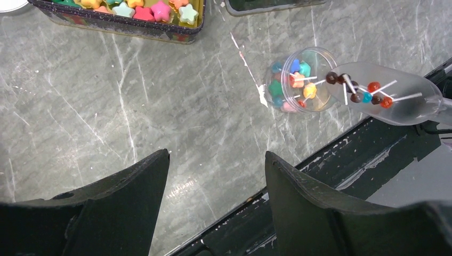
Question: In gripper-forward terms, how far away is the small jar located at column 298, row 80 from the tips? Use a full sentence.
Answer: The fingertips would draw level with the small jar located at column 298, row 80 after a forward move of 154 mm.

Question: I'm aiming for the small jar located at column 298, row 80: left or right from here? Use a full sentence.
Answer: The lateral correction needed for the small jar located at column 298, row 80 is to the right.

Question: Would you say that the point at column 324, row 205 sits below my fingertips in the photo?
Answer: Yes.

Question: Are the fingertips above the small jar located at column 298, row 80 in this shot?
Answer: No.

